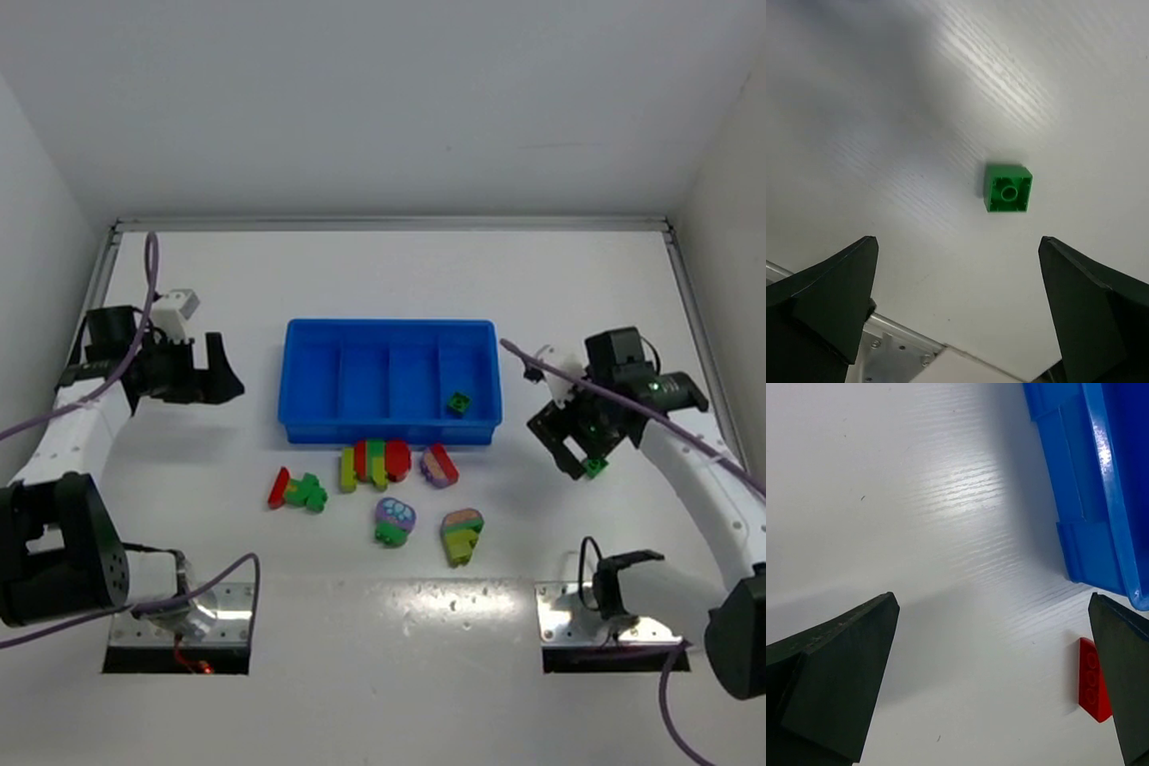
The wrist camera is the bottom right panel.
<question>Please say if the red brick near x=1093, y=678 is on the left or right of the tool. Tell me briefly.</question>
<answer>The red brick near x=1093, y=678? right.</answer>
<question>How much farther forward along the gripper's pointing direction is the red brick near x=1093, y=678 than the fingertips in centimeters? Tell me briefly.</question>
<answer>2.2 cm along the approach axis.</answer>
